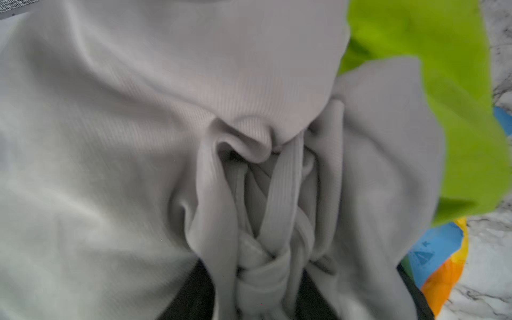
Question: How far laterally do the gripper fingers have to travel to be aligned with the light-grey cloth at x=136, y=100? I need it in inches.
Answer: Lining my fingers up with the light-grey cloth at x=136, y=100 takes a sideways move of 1.6 in to the left.

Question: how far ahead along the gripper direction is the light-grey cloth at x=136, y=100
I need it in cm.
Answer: Along where the gripper points, the separation between its tips and the light-grey cloth at x=136, y=100 is 0.7 cm.

